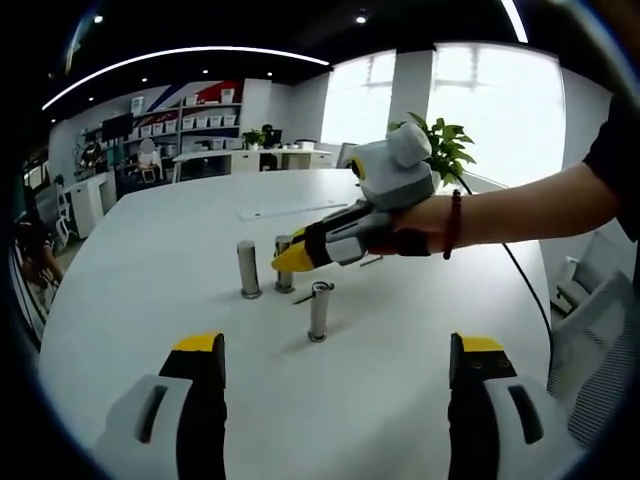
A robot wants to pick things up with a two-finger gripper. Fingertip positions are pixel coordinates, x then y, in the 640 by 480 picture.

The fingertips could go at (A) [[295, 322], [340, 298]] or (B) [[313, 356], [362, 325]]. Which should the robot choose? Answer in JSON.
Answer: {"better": "A", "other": "misses"}

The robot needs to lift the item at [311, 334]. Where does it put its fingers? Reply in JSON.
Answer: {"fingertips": [[284, 320], [354, 303]]}

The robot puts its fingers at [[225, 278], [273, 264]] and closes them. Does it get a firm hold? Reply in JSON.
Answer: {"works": true}

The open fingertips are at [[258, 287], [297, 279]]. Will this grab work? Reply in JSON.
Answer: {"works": false, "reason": "misses"}

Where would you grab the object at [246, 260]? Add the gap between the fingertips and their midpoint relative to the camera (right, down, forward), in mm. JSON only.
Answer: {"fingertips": [[229, 271], [266, 267]], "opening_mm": 42, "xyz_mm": [-94, 28, 219]}

